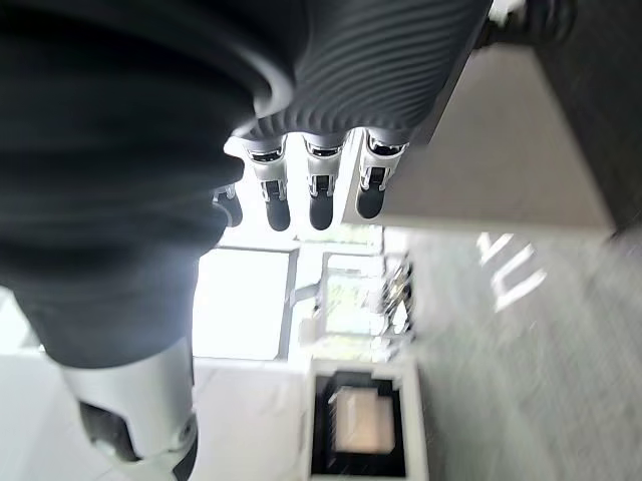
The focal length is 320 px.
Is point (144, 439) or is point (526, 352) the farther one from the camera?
Point (526, 352).
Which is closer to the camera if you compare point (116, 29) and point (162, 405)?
Point (116, 29).
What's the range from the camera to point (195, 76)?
~47 millimetres.
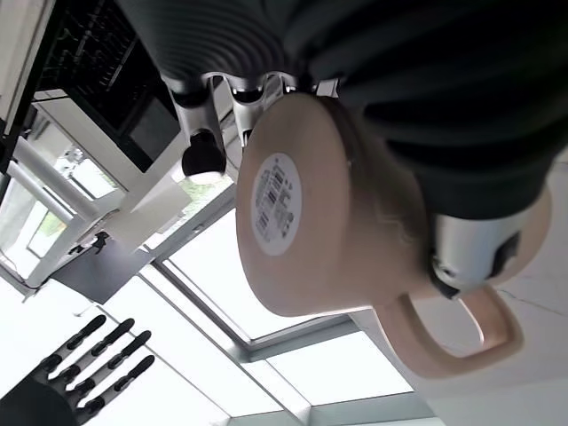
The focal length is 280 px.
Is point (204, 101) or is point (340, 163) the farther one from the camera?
Point (204, 101).
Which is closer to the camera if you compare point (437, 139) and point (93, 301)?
Point (437, 139).
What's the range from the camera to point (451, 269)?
~84 millimetres.
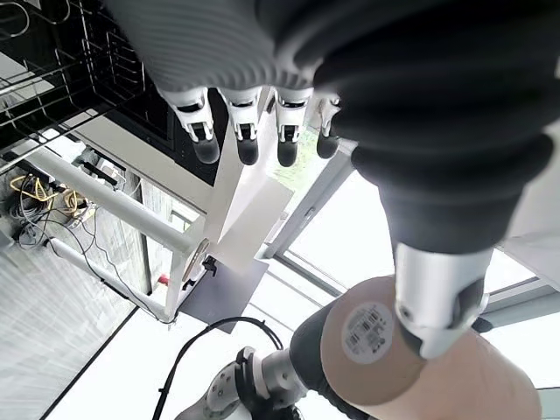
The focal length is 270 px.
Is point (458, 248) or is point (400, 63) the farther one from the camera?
Point (458, 248).
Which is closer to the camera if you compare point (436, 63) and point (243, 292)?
Point (436, 63).
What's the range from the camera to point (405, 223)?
~75 millimetres.
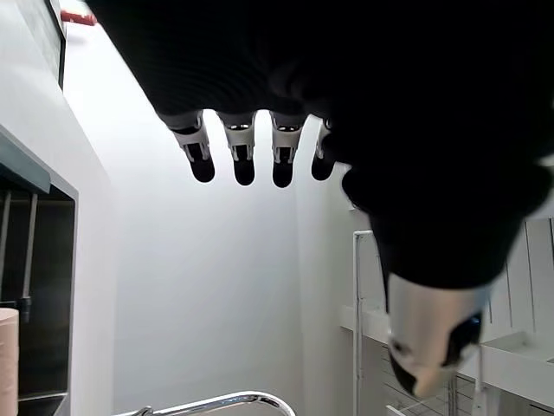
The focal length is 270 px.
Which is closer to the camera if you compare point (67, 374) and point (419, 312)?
Point (419, 312).
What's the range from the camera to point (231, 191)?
~2038 millimetres.
